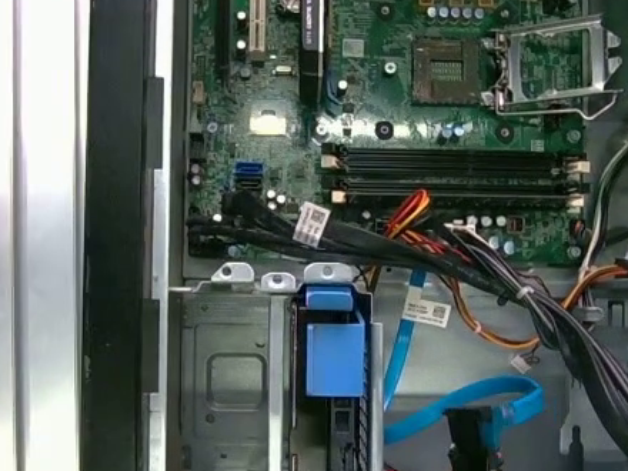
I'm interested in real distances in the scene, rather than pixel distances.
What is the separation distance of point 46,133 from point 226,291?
0.223 meters

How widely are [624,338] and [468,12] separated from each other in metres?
0.210

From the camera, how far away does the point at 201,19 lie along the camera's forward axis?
35.7cm

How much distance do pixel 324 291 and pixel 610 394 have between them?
0.461 ft

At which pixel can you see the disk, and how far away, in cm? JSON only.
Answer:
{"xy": [331, 353], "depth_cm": 20.2}

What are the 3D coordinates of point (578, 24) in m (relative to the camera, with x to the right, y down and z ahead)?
(0.155, -0.123, 0.346)

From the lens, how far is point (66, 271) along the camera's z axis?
0.357 m

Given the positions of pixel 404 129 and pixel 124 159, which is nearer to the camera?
pixel 124 159

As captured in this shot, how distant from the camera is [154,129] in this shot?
0.194 meters

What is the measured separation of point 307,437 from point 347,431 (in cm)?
1.5

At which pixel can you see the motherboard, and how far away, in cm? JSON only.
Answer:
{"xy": [417, 62], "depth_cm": 35.9}

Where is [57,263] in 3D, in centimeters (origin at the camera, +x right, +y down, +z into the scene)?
(-16.4, 1.8, 35.7)

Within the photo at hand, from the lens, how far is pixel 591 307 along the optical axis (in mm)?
319

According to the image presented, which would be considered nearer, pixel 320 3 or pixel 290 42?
pixel 320 3

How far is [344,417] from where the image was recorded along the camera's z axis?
20.6cm

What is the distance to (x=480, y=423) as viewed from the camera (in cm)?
16.9

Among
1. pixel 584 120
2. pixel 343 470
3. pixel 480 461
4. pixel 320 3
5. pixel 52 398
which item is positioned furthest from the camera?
pixel 584 120

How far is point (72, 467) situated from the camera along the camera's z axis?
1.131ft

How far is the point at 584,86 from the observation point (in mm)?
354
